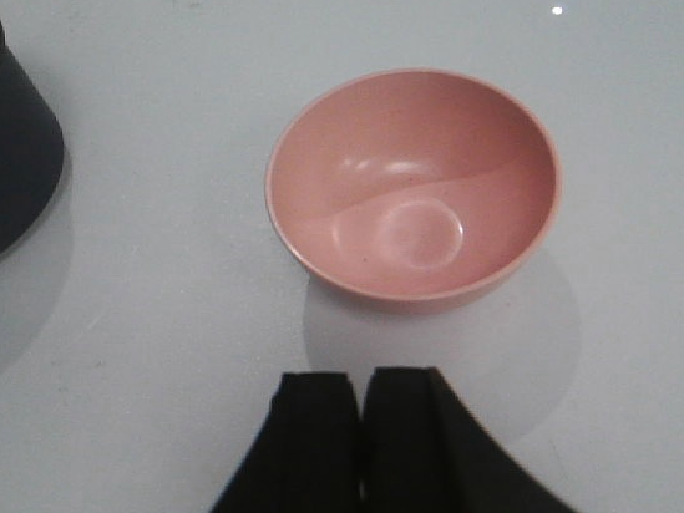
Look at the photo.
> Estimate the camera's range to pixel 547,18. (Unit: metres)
I'd estimate 0.411 metres.
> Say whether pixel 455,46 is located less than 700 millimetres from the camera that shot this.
Yes.
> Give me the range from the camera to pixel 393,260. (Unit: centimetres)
Maybe 31.6 centimetres.
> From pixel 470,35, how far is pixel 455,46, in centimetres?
1.4 centimetres or so.
